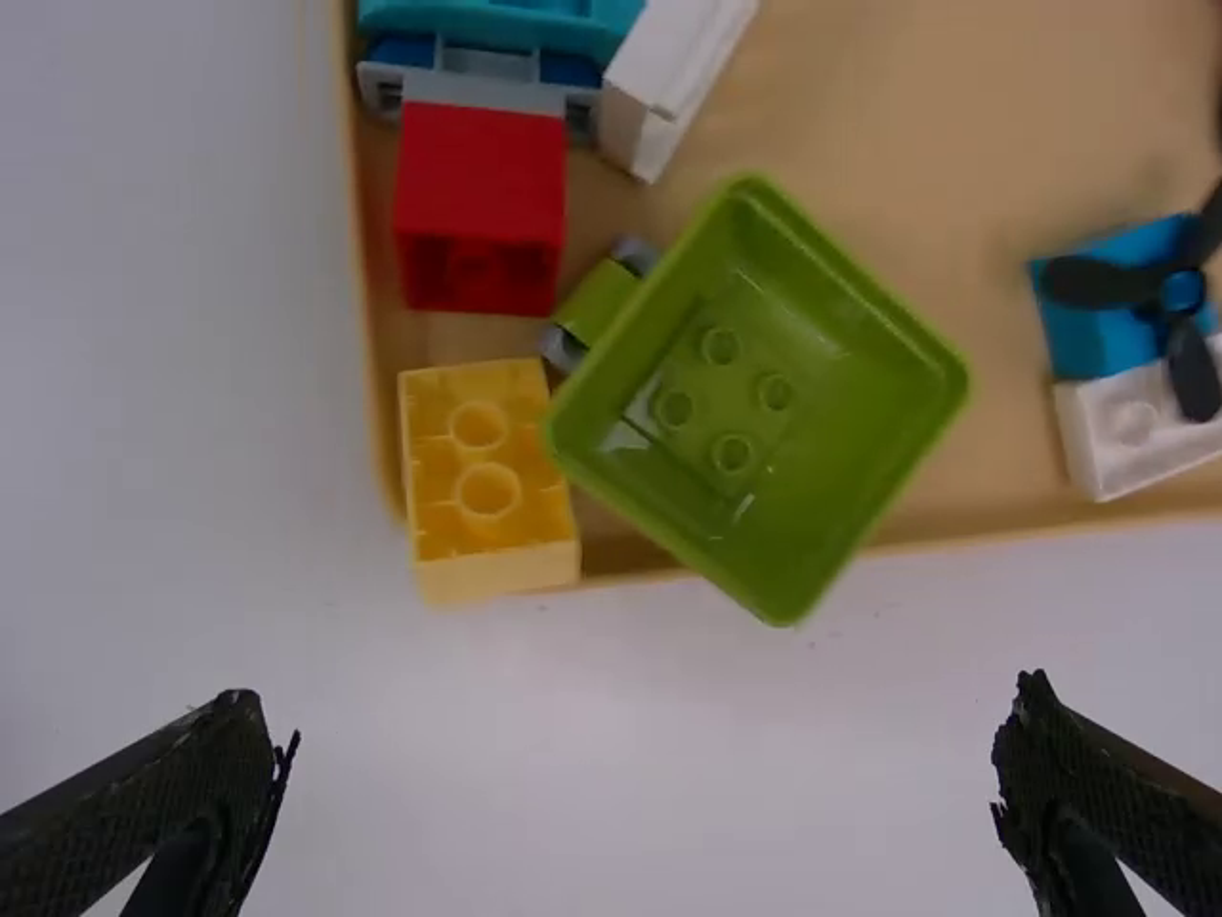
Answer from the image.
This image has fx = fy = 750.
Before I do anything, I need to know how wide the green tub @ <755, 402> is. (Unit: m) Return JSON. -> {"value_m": 0.063}
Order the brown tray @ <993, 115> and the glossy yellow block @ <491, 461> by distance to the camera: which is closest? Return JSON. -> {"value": "glossy yellow block"}
